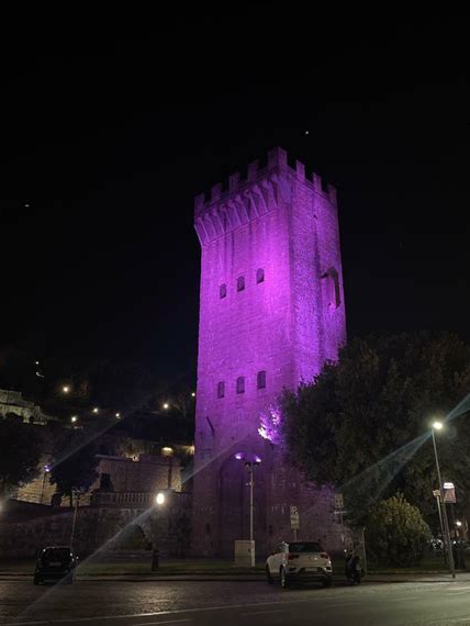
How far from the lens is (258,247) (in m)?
42.2

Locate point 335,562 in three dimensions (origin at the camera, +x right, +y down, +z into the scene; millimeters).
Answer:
(5477, 13611, 29986)

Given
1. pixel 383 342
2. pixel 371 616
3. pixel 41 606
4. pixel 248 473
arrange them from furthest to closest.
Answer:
pixel 248 473 > pixel 383 342 > pixel 41 606 > pixel 371 616

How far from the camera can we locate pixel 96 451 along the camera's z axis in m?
58.1

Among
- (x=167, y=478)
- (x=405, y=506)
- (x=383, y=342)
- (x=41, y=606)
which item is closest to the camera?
(x=41, y=606)

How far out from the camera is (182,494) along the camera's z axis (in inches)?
1682

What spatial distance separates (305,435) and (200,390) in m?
14.0

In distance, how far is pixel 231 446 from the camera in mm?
39020

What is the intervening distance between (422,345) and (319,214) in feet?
54.5

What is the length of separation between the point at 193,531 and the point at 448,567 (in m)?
19.8

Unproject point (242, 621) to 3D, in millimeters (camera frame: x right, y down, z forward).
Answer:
(136, 5825, 10399)

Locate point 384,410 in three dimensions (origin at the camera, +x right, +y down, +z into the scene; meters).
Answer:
(7.62, 4.94, 28.02)

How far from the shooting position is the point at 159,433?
74811 mm

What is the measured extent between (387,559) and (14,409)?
201ft

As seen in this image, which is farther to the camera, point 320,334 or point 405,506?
point 320,334

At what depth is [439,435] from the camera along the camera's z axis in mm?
27670

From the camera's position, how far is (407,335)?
31.9 m

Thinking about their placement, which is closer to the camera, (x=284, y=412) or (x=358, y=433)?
(x=358, y=433)

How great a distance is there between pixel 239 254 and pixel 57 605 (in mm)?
32538

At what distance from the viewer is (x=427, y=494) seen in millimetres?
28472

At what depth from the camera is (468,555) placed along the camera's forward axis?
1464 inches

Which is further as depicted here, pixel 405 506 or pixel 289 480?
pixel 289 480

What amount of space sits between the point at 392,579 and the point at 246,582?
220 inches
